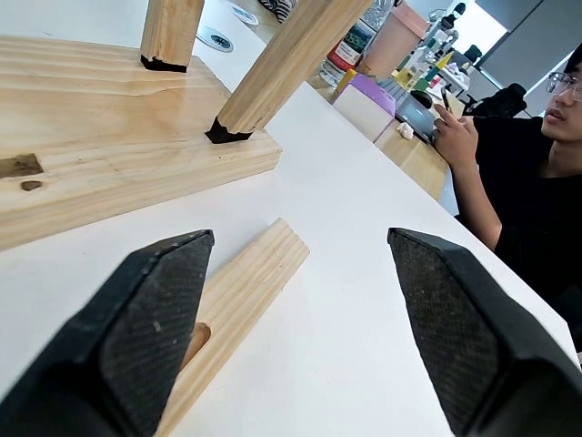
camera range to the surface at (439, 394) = 71 mm
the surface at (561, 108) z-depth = 636 mm
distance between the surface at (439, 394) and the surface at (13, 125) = 218 mm
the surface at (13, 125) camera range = 141 mm
